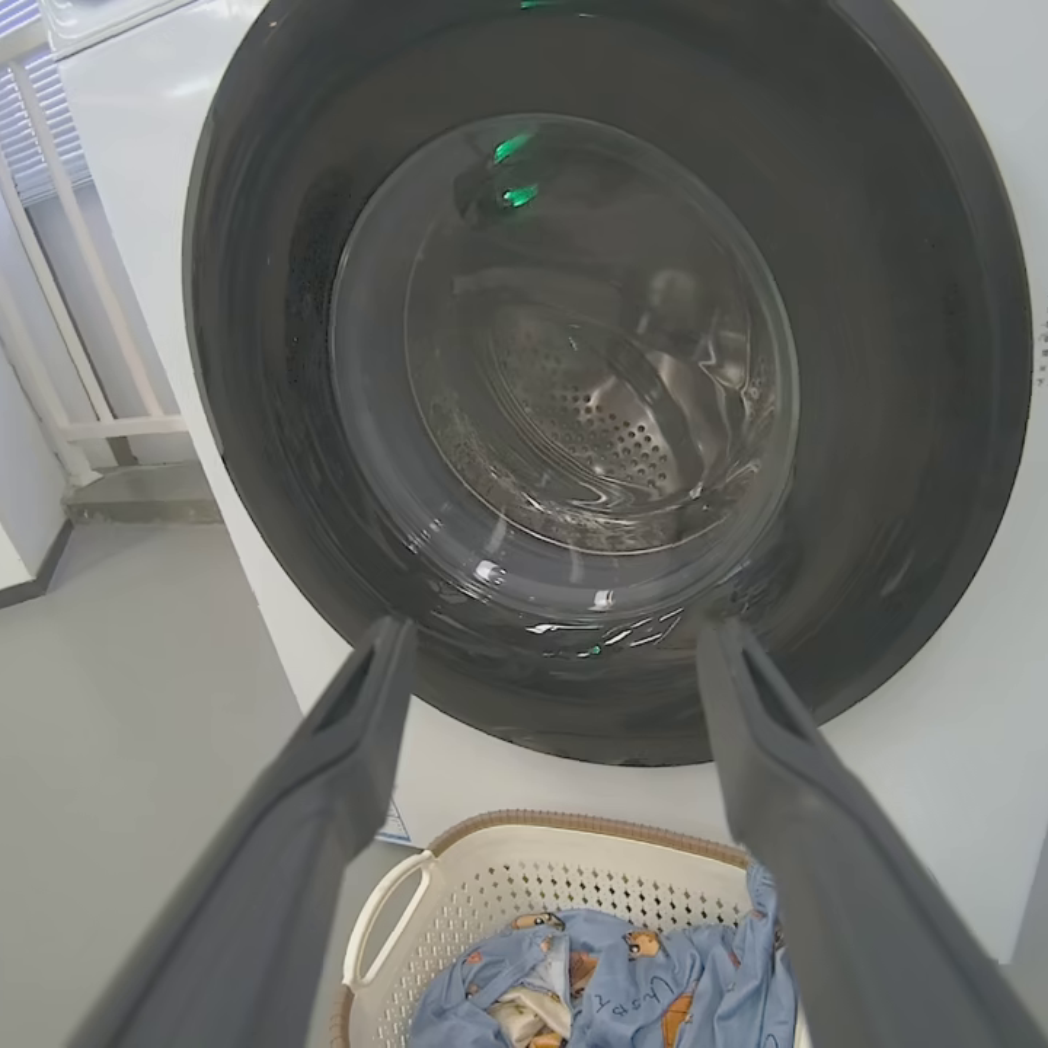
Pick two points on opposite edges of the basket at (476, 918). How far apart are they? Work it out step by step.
True size ≈ 24.2 cm
Endpoints: (344, 967), (696, 838)
Size in pixels = √((696 - 344)² + (967 - 838)²) = 375 px
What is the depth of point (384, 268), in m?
0.42
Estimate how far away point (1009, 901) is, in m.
0.44
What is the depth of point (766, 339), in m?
0.34
